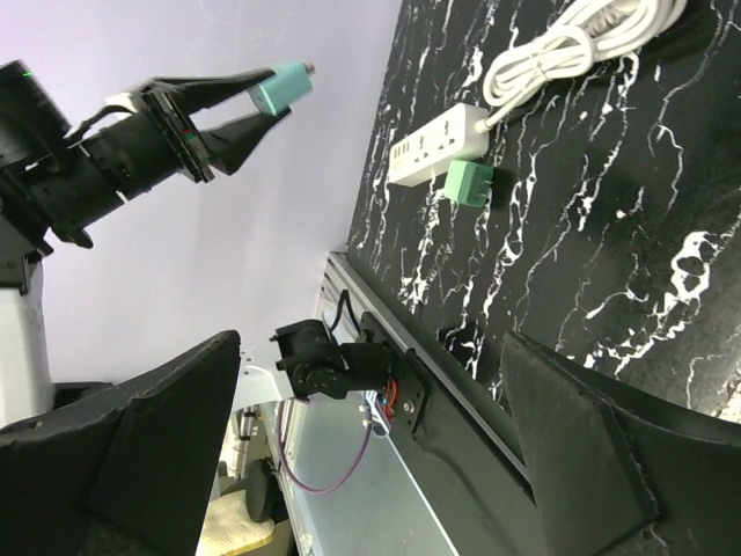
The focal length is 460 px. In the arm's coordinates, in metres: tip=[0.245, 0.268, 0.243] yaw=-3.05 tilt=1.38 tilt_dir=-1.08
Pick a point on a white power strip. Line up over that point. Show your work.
White power strip: pixel (420, 156)
Spot straight below the gripper: right of the image
Offset right in the image ≈ -0.259 m
Offset up in the image ≈ 0.254 m
Image right, in the arm's axes = (cos(yaw), sin(yaw)) = (cos(-3.05), sin(-3.05)) = (-0.996, -0.091)
Image up, in the arm's axes = (-sin(yaw), cos(yaw)) = (0.091, -0.996)
Move = offset right · image right + offset up · image up = -0.259 · (-0.996, -0.091) + 0.254 · (0.091, -0.996) = (0.281, -0.229) m
Target = tip + move = (0.245, 0.268) + (0.281, -0.229) = (0.526, 0.039) m
Length of the move = √(0.281² + (-0.229)²) = 0.362 m
Lined up already (within 0.02 m)? 0.362 ≥ 0.02, so no
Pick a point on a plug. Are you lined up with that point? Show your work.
Plug: pixel (281, 89)
Spot straight below the gripper: right of the image
Offset right in the image ≈ -0.188 m
Offset up in the image ≈ 0.234 m
Image right, in the arm's axes = (cos(yaw), sin(yaw)) = (cos(-3.05), sin(-3.05)) = (-0.996, -0.091)
Image up, in the arm's axes = (-sin(yaw), cos(yaw)) = (0.091, -0.996)
Move = offset right · image right + offset up · image up = -0.188 · (-0.996, -0.091) + 0.234 · (0.091, -0.996) = (0.209, -0.216) m
Target = tip + move = (0.245, 0.268) + (0.209, -0.216) = (0.454, 0.052) m
Length of the move = √(0.209² + (-0.216)²) = 0.301 m
Lined up (within 0.02 m)? 0.301 ≥ 0.02, so no
